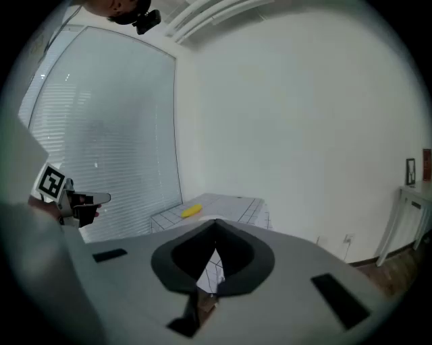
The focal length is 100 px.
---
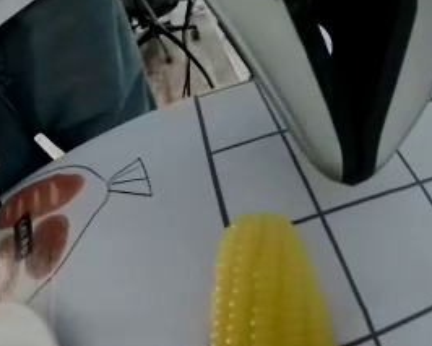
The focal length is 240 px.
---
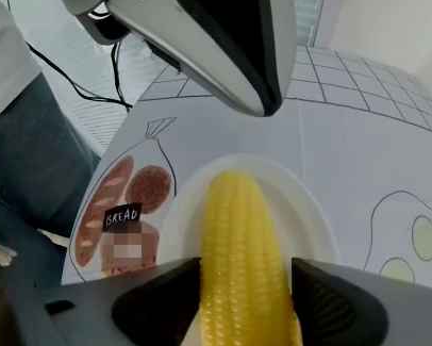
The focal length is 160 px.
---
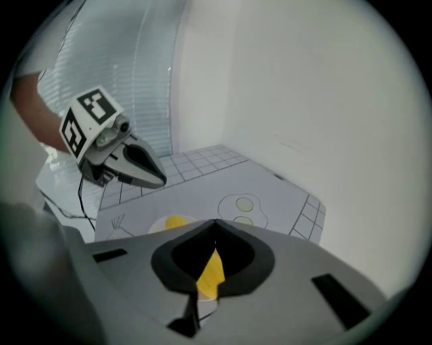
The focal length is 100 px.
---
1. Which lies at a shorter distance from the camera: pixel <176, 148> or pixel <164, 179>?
Pixel <164, 179>
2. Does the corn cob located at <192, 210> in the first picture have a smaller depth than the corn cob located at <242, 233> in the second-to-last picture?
No
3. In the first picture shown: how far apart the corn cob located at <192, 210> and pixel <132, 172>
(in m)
0.473 meters
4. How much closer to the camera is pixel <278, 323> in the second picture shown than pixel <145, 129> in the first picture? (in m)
0.551 meters
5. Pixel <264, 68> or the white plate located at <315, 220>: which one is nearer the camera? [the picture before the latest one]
Pixel <264, 68>
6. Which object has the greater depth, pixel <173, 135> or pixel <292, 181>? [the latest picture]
Pixel <173, 135>
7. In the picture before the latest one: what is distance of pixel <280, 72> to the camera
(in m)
0.074 meters
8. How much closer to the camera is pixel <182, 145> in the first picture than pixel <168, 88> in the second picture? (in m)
0.804 meters
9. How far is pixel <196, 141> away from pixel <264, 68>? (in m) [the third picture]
0.106 meters
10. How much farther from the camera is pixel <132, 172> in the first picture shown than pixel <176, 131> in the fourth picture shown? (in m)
0.129 meters
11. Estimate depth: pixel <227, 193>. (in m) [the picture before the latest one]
0.098 meters
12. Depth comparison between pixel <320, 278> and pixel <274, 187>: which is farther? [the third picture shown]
Pixel <274, 187>
